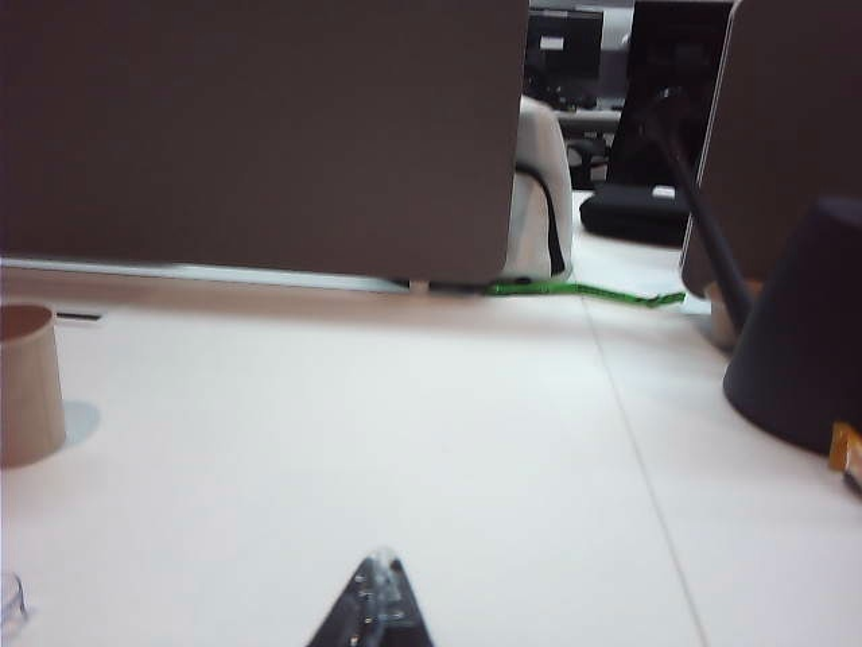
Tell me the along-axis distance from the gripper's tips to the tan paper cup @ (31, 401). Report lengths in cm. Number only. 25.0
How far across, left or right, is the tan paper cup @ (31, 401) from the jaws, in cm? Number only. Positive means left. 26.4
